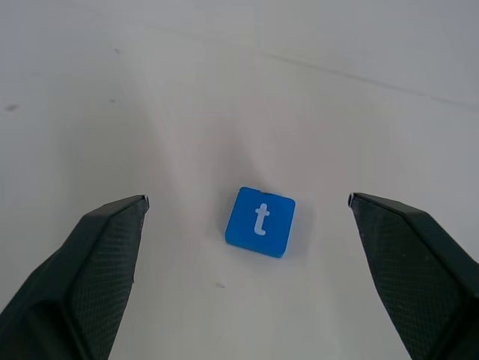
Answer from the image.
- Before I do anything, I need to know how wide the blue block at (260, 223) is. Tell me briefly.
- 33mm, roughly.
